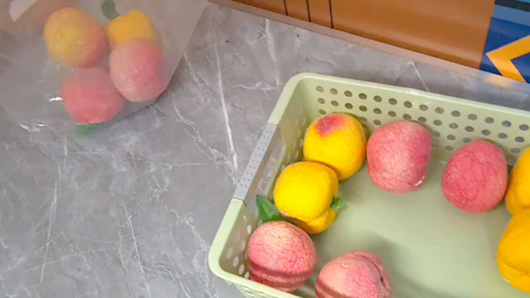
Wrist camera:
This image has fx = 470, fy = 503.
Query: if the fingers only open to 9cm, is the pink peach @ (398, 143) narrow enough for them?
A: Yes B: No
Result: A: Yes
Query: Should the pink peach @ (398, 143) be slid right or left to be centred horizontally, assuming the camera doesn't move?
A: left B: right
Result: A: left
